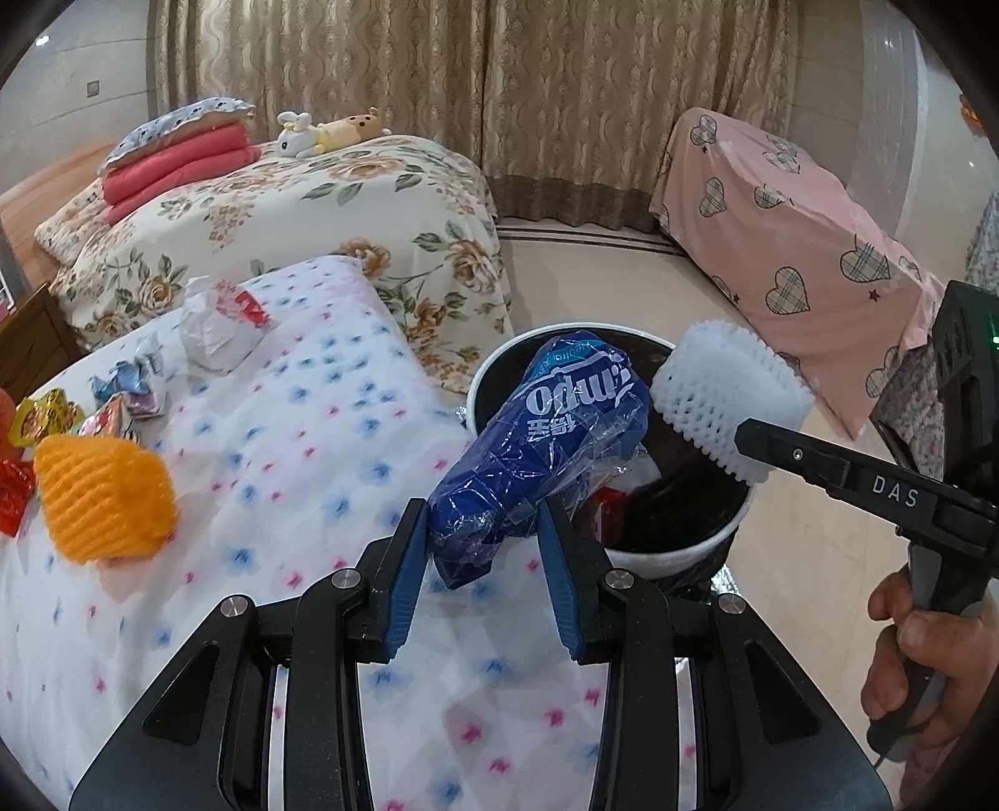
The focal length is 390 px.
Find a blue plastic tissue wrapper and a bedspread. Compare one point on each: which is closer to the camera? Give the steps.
Blue plastic tissue wrapper: pixel (577, 409), depth ≈ 12.2 cm
Bedspread: pixel (400, 204), depth ≈ 73.5 cm
Compare the depths: 12.2 < 73.5
Closer to the camera: blue plastic tissue wrapper
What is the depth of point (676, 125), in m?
1.407
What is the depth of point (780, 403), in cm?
14.8
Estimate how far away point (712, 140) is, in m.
1.216
